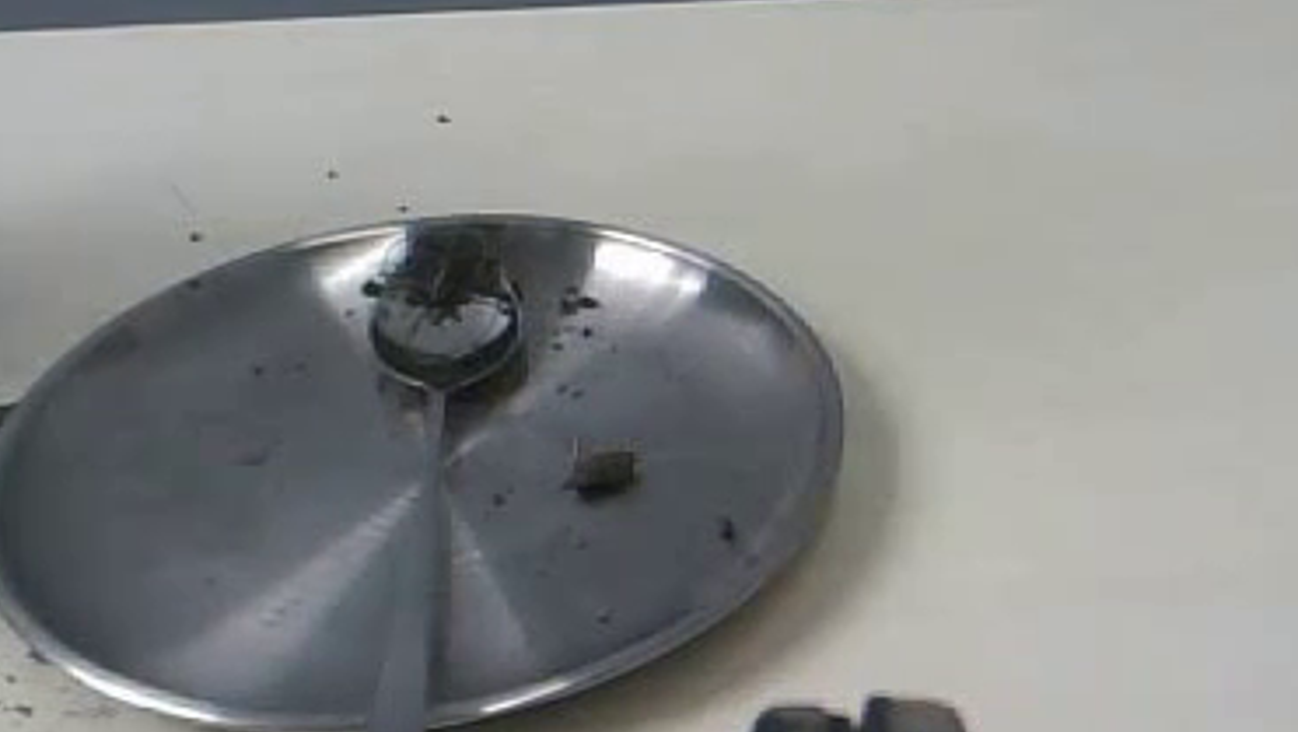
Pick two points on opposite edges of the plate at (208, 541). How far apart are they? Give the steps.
Actual size ~ 20.0 cm
Edge pixels: (19, 630), (803, 319)
Size in pixels = sqrt((803 - 19)**2 + (630 - 319)**2) = 843 px
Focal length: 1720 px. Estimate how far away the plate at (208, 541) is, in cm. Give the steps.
Distance = focal length * actual size / size in pixels = 1720 * 20.0 / 843 = 40.8 cm
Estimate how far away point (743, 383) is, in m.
0.453
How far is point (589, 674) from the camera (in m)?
0.362
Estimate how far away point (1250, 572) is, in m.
0.411
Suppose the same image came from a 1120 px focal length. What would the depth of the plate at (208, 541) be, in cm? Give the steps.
Distance = focal length * actual size / size in pixels = 1120 * 20.0 / 843 = 26.6 cm
